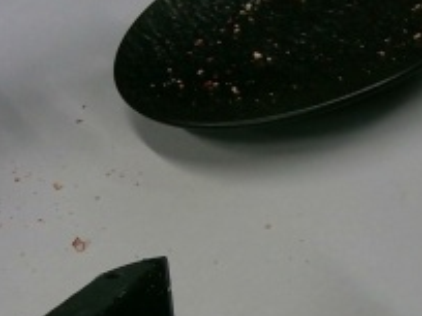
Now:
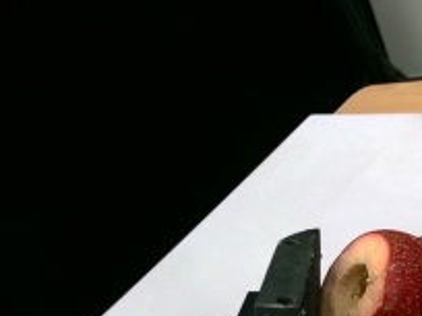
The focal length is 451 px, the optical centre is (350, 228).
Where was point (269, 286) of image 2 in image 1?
on the gripper
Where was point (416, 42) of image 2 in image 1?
out of view
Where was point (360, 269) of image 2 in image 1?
moved
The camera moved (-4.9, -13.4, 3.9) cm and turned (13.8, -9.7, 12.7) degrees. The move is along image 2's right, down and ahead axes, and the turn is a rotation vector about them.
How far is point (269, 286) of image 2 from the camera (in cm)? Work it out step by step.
Same point in image 1: it moves with the camera, so can't triangulate
Depth by eye ≈ 8.0 cm
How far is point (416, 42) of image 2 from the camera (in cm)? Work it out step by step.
Same point in image 1: out of view, so can't triangulate
Depth by eye ≈ 151.6 cm
